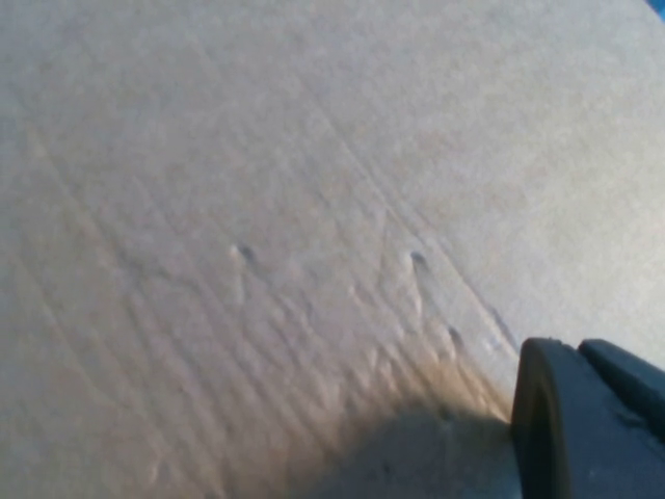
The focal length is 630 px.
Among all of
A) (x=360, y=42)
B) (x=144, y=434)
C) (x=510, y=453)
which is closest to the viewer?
(x=144, y=434)

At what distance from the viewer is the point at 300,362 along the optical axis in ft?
0.370

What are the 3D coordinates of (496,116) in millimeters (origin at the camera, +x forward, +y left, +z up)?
(182, -46, 40)

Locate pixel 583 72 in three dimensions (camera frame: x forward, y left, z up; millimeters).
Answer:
(219, -85, 63)

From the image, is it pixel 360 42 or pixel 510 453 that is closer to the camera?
pixel 510 453

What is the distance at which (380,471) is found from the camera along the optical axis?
0.108 meters

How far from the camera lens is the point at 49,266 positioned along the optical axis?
103 millimetres

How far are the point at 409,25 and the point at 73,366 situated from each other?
13.9cm

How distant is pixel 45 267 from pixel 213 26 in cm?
7.5

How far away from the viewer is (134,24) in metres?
0.139

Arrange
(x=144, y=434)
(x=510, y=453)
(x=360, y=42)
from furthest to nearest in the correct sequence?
1. (x=360, y=42)
2. (x=510, y=453)
3. (x=144, y=434)

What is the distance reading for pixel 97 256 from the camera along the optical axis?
0.107 metres

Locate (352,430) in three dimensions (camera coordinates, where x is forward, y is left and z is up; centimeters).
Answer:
(11.0, -0.3, -3.1)

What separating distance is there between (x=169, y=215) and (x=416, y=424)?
0.060 meters

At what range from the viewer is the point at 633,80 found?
0.759 ft

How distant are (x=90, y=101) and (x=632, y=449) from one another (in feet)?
0.360

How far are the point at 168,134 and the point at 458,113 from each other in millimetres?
84

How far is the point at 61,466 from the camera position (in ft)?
0.290

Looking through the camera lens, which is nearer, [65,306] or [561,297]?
[65,306]

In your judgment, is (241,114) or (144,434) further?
(241,114)

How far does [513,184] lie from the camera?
0.555ft

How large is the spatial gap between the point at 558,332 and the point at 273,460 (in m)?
0.078

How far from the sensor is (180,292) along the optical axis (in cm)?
11.0
